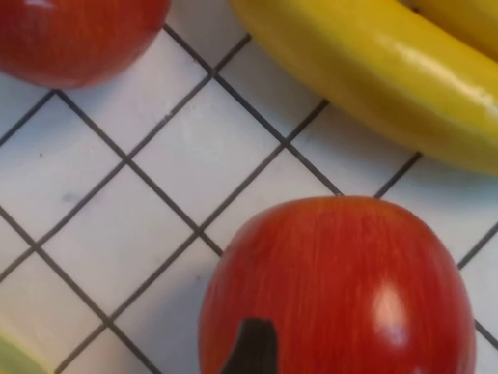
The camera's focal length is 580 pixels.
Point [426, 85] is 1.2 in above the table.
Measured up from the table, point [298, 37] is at 1.2 in.
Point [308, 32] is 1.2 in above the table.
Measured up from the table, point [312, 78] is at 0.8 in.
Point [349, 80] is 1.1 in above the table.
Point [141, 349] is 0.0 in above the table.
